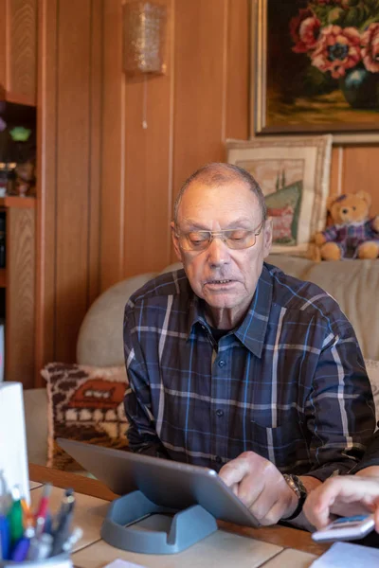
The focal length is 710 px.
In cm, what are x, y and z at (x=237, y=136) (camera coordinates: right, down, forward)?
(20, -60, 291)

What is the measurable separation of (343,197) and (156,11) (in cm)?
117

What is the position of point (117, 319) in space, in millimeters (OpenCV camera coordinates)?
(-255, 127, 2539)

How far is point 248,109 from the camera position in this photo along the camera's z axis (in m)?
2.87

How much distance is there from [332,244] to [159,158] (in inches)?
39.8

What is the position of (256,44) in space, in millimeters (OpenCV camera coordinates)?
(262, -938, 2793)

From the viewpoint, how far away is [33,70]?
2.89 metres

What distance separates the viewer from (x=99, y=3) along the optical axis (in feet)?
10.4

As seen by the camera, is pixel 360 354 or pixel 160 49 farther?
pixel 160 49

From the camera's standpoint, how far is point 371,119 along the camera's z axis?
2.55m

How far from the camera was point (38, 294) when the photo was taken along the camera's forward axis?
9.64ft

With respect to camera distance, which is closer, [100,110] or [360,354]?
[360,354]

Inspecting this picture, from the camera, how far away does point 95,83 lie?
318cm

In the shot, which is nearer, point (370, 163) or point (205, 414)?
point (205, 414)

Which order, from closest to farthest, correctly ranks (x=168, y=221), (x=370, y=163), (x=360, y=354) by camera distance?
1. (x=360, y=354)
2. (x=370, y=163)
3. (x=168, y=221)

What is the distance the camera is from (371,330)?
6.52 feet

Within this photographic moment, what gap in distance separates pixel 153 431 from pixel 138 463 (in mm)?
593

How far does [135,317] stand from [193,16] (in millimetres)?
1883

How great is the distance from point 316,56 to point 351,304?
1.08 m

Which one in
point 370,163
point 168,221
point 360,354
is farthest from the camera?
point 168,221

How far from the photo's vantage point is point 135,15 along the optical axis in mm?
2979

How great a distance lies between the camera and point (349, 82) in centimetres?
257

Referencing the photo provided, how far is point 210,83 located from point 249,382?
1873 mm
